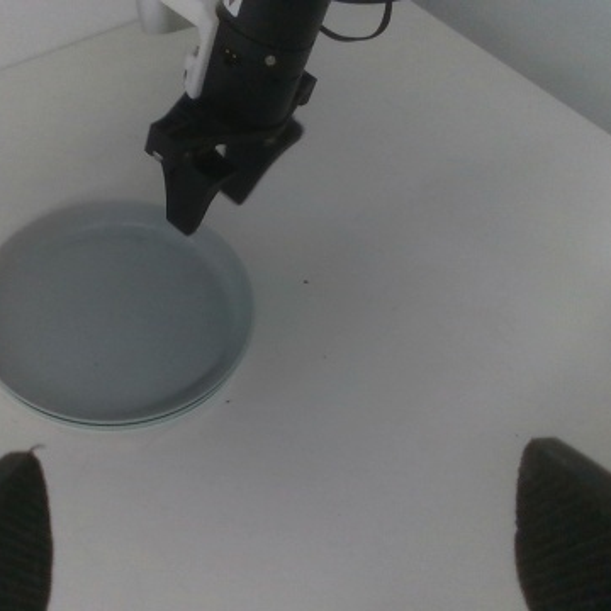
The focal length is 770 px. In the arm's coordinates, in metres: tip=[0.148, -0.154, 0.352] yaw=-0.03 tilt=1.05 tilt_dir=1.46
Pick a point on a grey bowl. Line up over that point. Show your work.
Grey bowl: at (109, 314)
Going straight down, the gripper lands: below the image
Error right in the image ≈ -0.065 m
Error up in the image ≈ 0.281 m
Image right, in the arm's axes = (cos(yaw), sin(yaw)) = (cos(-0.03), sin(-0.03)) = (1.000, -0.030)
Image up, in the arm's axes = (-sin(yaw), cos(yaw)) = (0.030, 1.000)
Move = error right × image right + error up × image up = -0.065 × (1.000, -0.030) + 0.281 × (0.030, 1.000) = (-0.057, 0.283) m
New position = tip + move = (0.148, -0.154) + (-0.057, 0.283) = (0.091, 0.129) m
Length of the move = √((-0.057)² + 0.283²) = 0.289 m
Lined up already (within 0.02 m)? 0.289 ≥ 0.02, so no
